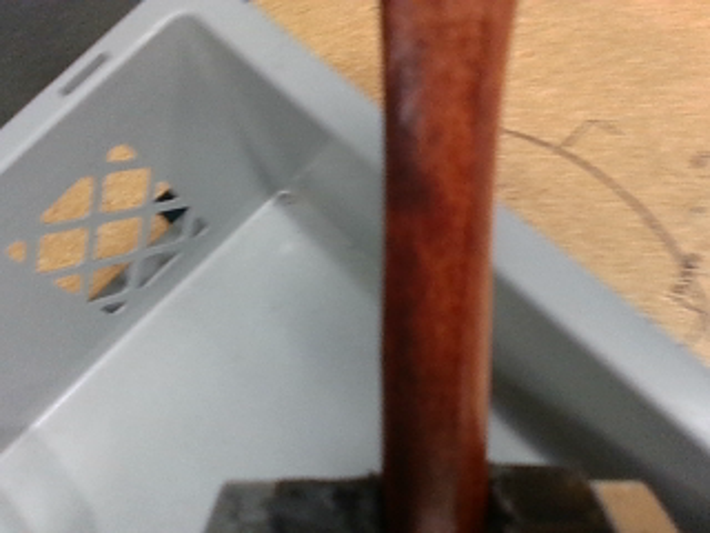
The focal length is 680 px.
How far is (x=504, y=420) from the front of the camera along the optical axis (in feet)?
0.913

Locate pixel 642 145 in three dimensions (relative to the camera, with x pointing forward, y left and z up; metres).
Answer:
(0.354, -0.143, 0.062)

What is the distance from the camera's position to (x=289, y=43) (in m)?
0.223

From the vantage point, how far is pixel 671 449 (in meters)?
0.181

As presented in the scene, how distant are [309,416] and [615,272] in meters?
0.165

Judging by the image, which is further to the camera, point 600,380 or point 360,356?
point 360,356

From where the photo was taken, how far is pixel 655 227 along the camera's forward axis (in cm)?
33.9

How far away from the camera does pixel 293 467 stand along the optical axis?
0.954 feet

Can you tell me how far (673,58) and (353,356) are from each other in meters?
0.236

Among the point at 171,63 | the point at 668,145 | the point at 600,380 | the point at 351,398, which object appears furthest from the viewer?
the point at 668,145

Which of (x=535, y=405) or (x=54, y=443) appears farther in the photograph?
(x=54, y=443)

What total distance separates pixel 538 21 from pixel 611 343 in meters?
0.277

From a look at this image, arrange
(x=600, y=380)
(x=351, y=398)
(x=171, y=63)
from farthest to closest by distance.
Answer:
(x=351, y=398) → (x=171, y=63) → (x=600, y=380)

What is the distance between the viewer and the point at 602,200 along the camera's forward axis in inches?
13.75

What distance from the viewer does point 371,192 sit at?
22.5 centimetres

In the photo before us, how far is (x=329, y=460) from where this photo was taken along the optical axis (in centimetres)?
28.8

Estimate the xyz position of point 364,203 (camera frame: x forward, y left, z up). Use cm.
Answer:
(24.5, 0.1, 2.3)

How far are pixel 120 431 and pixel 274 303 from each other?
3.59 inches

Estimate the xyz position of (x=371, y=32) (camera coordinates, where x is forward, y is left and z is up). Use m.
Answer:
(0.417, -0.003, 0.143)

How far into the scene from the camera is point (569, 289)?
0.176 metres

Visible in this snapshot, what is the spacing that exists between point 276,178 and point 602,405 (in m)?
0.191

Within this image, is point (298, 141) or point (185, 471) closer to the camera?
point (298, 141)
